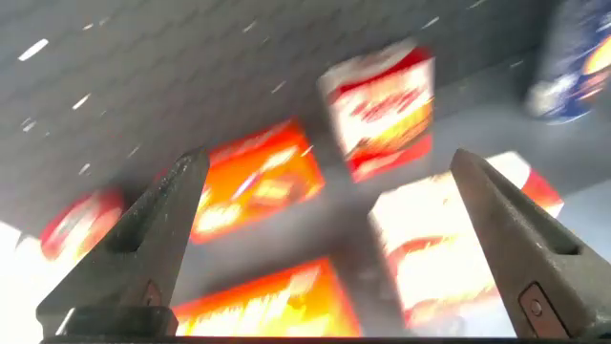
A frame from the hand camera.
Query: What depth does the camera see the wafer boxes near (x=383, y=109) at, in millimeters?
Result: 326 millimeters.
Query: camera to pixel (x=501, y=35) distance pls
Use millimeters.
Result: 359 millimeters.
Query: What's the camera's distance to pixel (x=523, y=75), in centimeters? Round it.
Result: 41 centimeters.
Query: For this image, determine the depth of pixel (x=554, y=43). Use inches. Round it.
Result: 13 inches.
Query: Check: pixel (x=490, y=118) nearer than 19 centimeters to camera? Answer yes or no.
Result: No.
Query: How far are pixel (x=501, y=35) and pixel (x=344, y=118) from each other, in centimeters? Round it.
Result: 22 centimeters.
